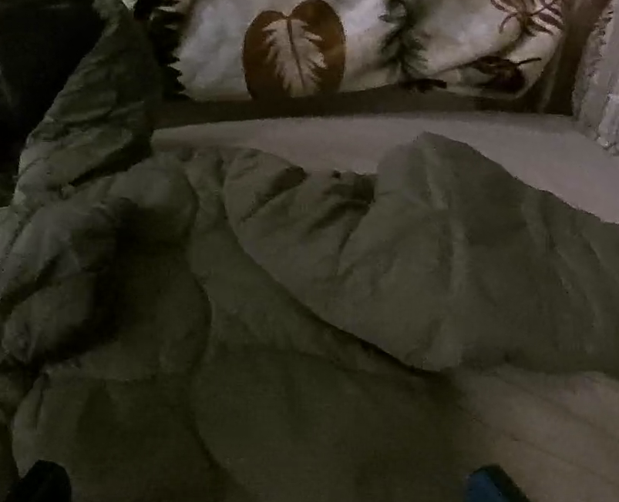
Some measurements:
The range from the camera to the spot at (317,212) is 0.291 m.
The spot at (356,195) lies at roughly 0.314 m from the camera.
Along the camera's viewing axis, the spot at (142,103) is 0.359 m out.
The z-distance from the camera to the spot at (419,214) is 0.270 m.
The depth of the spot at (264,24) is 0.467 m.
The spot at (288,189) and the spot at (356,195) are 0.049 m apart.
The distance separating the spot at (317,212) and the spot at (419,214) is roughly 0.063 m.
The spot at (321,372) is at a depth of 0.218 m.
